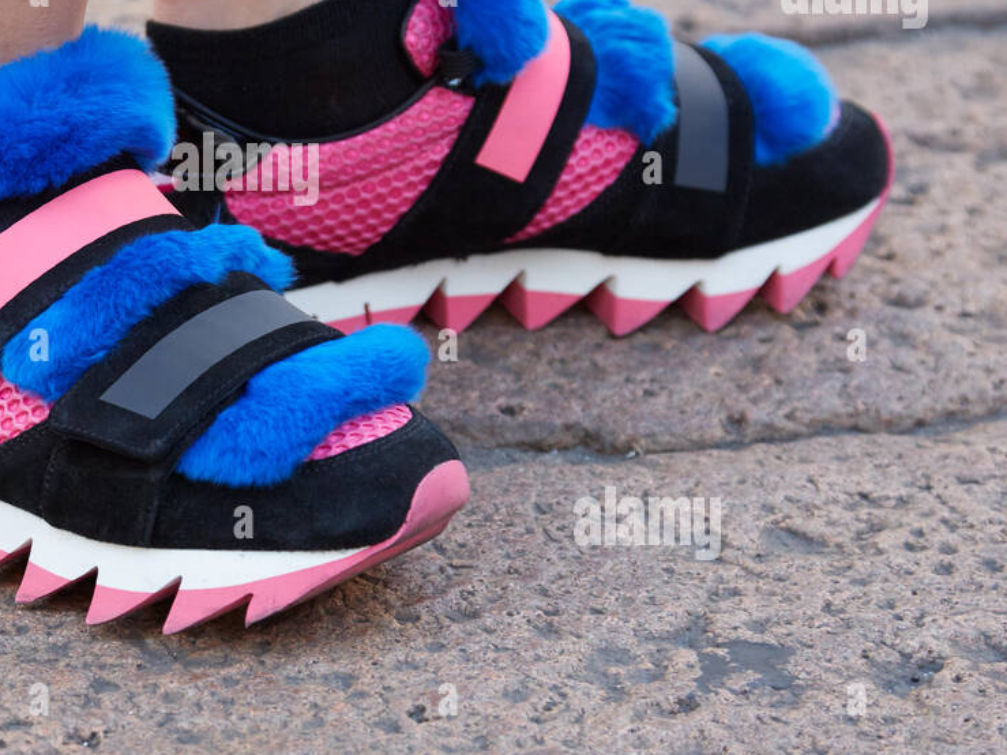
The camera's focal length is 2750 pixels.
Seen from the camera, the pink and black sneaker located at <66, 365> lies at a depth of 89 cm.
The camera depth at the pink zigzag sole located at <105, 597> is 89 cm.
